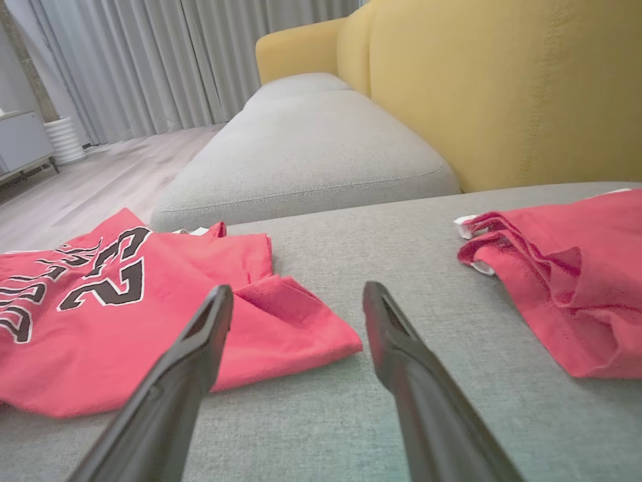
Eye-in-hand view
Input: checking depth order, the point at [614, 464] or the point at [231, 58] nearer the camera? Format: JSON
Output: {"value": "point at [614, 464]"}
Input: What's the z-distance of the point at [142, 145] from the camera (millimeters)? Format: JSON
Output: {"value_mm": 3013}
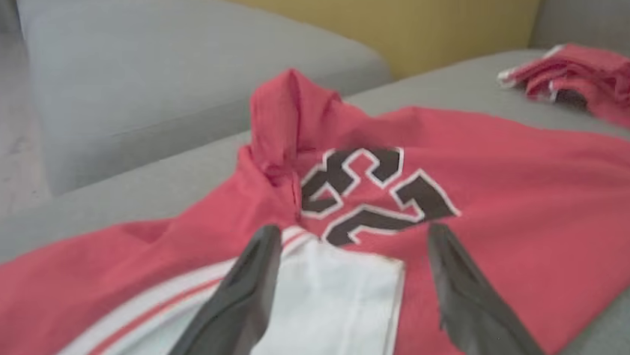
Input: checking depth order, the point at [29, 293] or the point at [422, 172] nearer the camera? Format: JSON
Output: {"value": "point at [29, 293]"}
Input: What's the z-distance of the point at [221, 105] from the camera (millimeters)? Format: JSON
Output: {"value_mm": 534}
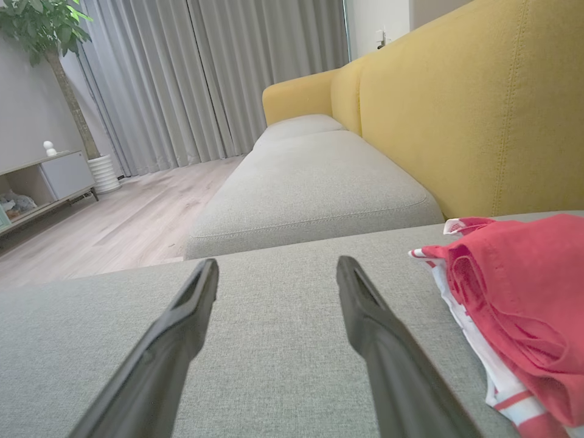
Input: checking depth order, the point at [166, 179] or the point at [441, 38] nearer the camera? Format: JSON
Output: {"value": "point at [441, 38]"}
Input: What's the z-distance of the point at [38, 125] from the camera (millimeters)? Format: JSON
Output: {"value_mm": 2629}
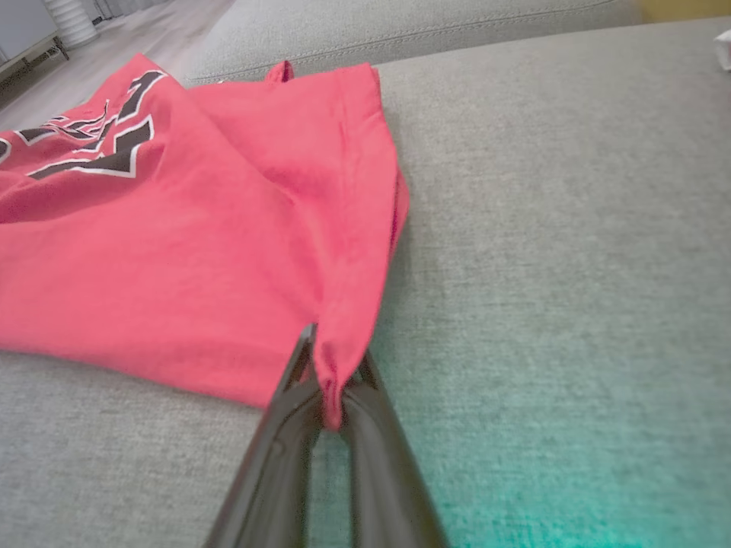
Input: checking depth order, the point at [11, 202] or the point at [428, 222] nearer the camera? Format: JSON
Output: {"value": "point at [428, 222]"}
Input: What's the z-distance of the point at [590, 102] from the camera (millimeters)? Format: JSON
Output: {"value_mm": 172}
